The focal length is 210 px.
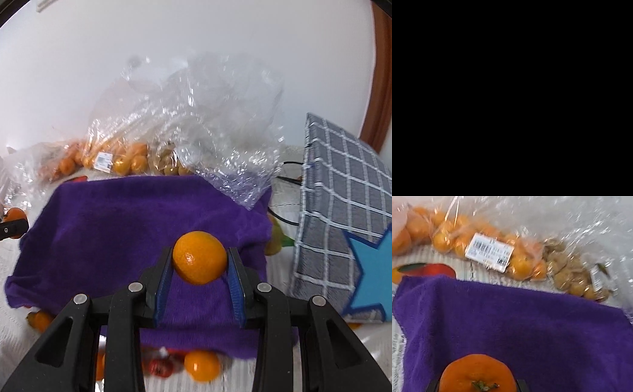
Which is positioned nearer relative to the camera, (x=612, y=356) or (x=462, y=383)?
(x=462, y=383)

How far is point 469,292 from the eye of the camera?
0.669ft

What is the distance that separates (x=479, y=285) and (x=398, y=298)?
0.084 meters

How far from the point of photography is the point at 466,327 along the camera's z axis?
198 millimetres

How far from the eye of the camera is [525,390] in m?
0.097

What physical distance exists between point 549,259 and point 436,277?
181 mm

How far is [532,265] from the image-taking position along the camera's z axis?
0.286 m

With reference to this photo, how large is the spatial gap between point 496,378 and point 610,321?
24.5cm

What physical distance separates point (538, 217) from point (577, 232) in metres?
0.064

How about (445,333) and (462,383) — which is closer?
(462,383)

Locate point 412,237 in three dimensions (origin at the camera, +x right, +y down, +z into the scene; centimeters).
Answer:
(-13.5, -8.4, 26.1)

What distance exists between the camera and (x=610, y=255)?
0.295 m

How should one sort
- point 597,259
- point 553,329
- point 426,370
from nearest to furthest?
point 426,370, point 553,329, point 597,259

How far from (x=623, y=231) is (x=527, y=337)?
0.227 metres

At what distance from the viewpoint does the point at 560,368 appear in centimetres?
21.6

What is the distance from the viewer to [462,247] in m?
0.270

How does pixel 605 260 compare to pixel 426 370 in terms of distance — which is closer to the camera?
pixel 426 370

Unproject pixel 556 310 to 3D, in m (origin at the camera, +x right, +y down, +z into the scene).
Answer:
(0.055, 0.019, 0.251)

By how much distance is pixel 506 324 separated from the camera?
22.4 cm

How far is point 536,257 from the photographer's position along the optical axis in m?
0.296

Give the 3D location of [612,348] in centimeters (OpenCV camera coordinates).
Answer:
(14.7, 7.1, 26.8)

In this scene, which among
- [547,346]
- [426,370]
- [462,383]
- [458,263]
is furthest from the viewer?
[458,263]
